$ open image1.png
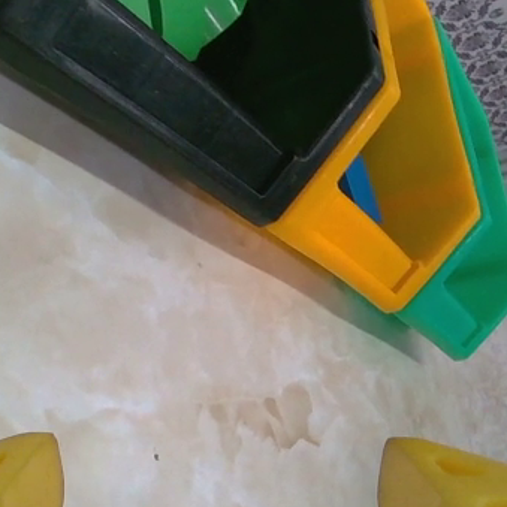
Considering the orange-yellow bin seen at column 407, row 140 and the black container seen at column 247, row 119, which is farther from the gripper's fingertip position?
The orange-yellow bin

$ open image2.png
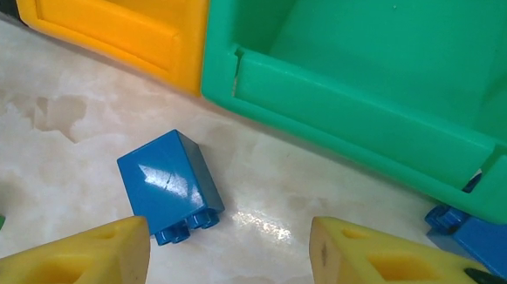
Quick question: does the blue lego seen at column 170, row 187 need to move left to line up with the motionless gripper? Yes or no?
No

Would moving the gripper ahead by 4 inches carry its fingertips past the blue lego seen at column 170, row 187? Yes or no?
Yes

